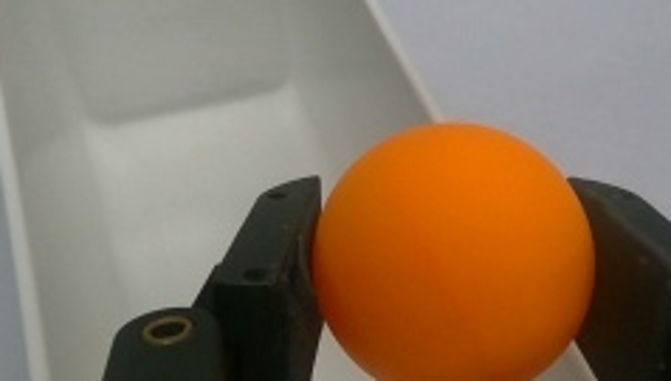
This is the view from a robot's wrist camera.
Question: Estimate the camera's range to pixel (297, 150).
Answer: Depth: 26 cm.

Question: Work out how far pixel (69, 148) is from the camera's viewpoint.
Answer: It's 23 cm away.

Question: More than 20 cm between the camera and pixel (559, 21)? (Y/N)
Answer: Y.

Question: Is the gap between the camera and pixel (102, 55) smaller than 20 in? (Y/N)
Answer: Y.

